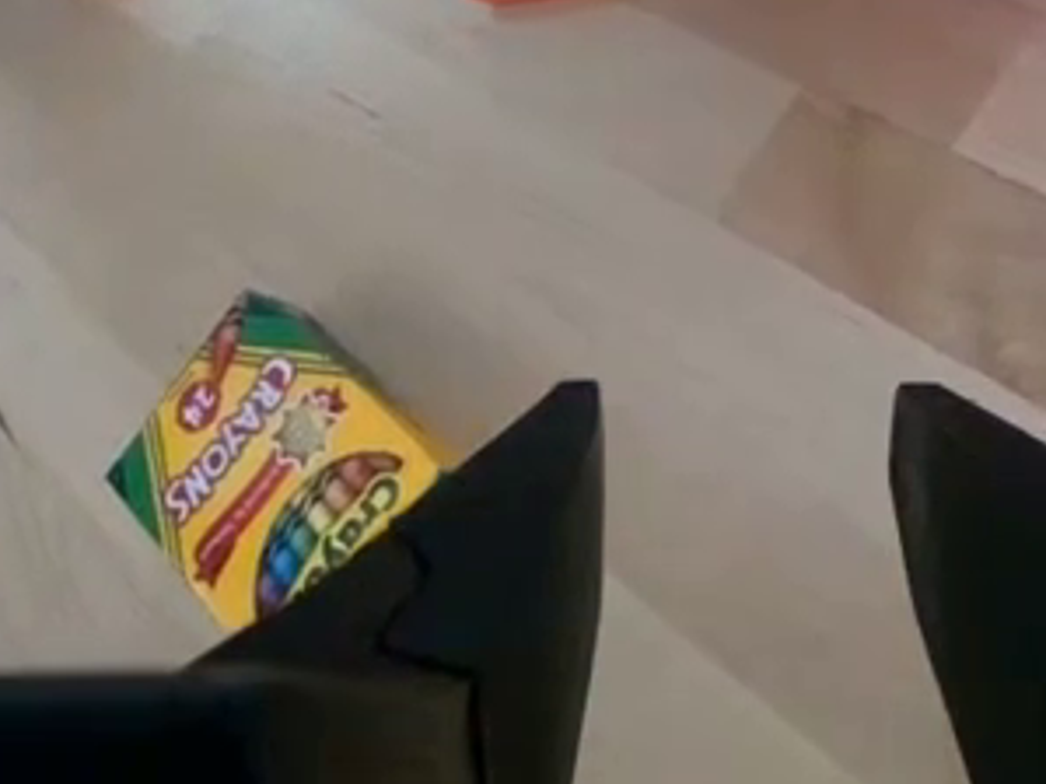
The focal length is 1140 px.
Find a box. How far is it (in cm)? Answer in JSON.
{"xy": [278, 463], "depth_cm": 31.2}
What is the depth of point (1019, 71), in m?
0.301
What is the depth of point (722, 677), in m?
0.272
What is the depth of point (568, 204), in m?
0.341
